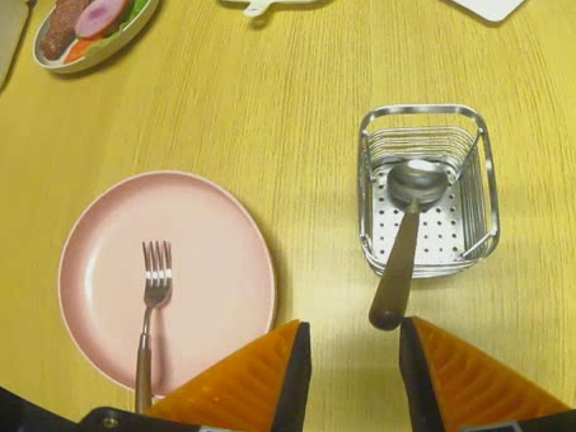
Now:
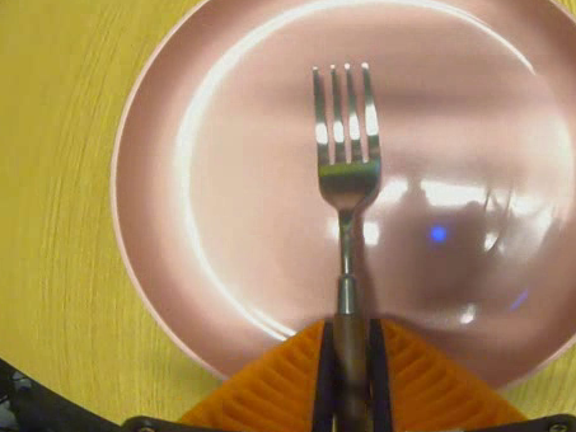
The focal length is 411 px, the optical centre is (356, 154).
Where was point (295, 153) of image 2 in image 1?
[136, 279]
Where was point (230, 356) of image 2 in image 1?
[112, 371]
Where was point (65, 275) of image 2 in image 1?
[42, 337]
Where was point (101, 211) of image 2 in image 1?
[58, 304]
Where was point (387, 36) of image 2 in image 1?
[172, 219]
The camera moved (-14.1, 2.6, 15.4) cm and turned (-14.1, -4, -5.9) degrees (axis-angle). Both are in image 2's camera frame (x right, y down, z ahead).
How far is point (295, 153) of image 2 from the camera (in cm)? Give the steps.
Match in image 1: (136, 279)
Lens distortion: too large to triangulate
Depth ~ 16.1 cm
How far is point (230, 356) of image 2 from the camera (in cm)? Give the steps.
Match in image 1: (112, 371)
Lens distortion: too large to triangulate
Depth ~ 12.9 cm
